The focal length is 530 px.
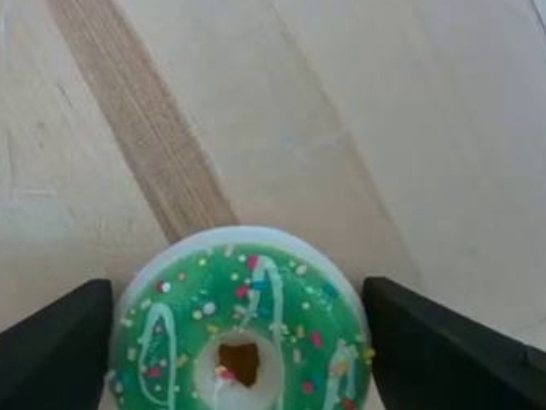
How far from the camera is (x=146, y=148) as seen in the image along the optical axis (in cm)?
10.2

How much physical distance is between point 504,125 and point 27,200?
9.5cm

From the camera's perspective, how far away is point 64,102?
0.326ft

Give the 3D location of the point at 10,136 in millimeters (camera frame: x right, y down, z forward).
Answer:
(-52, -13, 98)

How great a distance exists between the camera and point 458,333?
0.082 meters

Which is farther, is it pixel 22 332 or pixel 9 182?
pixel 9 182

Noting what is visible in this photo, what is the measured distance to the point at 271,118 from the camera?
4.13 inches

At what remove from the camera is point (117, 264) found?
102mm

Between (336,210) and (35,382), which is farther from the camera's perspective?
(336,210)

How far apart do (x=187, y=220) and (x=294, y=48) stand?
0.039 meters

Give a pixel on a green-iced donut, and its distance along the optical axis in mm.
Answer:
(238, 369), 92 mm

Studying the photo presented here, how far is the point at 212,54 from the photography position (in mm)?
103

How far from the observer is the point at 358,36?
0.107 metres

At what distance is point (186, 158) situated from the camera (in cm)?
10.3

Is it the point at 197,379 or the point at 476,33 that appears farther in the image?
the point at 476,33

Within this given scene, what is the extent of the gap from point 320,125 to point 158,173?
0.033 meters

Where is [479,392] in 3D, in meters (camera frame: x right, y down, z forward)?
(0.026, 0.024, 0.072)
